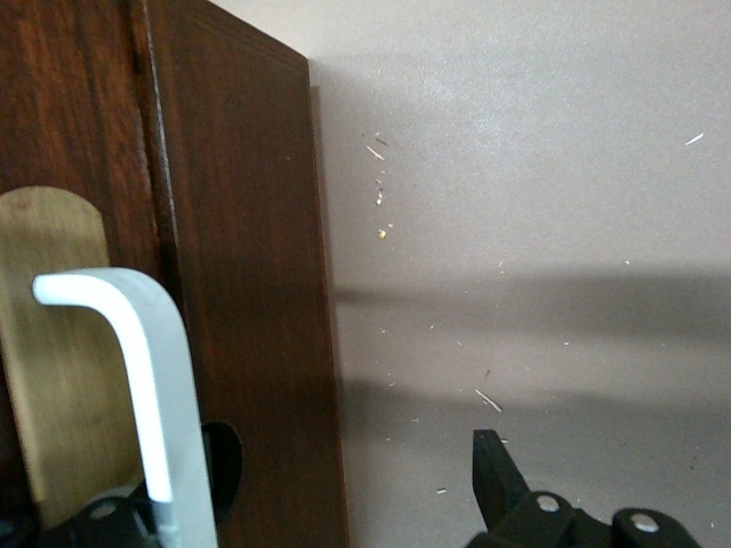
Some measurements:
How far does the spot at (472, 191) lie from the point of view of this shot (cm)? Along the camera's viewing axis, the spot at (472, 191) is 22.7 centimeters out.
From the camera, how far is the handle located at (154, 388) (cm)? The camera is separated from the handle located at (154, 388) by 10.3 centimeters.
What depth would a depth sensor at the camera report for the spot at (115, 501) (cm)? The spot at (115, 501) is at a depth of 11.1 centimeters.
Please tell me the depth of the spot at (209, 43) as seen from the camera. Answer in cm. The spot at (209, 43) has a depth from the camera of 16.8 centimeters.
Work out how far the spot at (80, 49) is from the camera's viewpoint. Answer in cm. The scene depth at the spot at (80, 49) is 12.6 centimeters.
